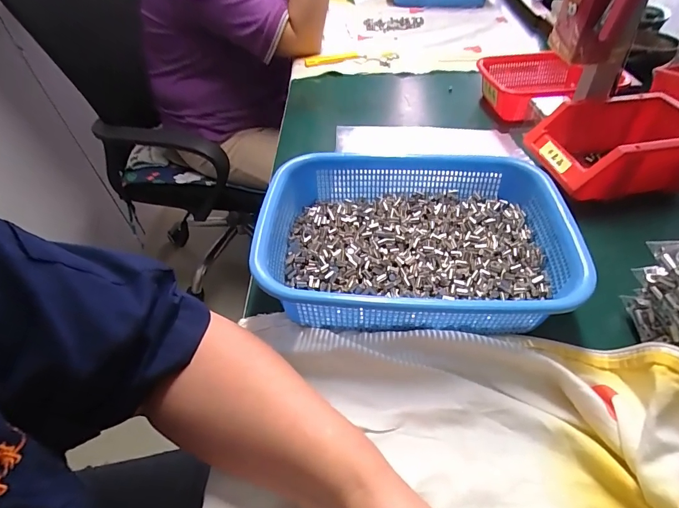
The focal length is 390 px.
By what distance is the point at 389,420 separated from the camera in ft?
1.00

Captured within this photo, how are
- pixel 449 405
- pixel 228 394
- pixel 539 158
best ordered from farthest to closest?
pixel 539 158 → pixel 449 405 → pixel 228 394

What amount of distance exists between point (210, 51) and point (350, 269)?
2.393ft

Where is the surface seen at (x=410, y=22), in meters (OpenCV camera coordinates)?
(0.188, -0.601, 1.026)

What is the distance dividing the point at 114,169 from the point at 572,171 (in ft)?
3.47

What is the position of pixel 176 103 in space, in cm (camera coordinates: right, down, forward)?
(-39.6, -36.7, 99.3)

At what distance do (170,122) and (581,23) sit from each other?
895 millimetres

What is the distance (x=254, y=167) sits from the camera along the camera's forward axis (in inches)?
44.50

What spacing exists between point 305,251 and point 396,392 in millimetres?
164

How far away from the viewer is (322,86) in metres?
0.76

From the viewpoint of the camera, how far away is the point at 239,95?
95.2cm

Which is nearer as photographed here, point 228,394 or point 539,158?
point 228,394

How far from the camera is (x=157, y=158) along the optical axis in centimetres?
113.2

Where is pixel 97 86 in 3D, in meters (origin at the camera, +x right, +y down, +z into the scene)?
(-0.522, -0.362, 0.891)

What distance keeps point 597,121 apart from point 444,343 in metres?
0.41

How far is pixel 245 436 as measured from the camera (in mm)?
248

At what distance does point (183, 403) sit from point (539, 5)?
58.35 inches

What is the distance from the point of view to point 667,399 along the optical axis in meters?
0.25

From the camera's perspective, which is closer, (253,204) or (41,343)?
(41,343)

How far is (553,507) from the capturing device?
25.8cm

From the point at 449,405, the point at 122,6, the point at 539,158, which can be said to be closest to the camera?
the point at 449,405

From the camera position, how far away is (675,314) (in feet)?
0.96

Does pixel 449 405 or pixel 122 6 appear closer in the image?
pixel 449 405
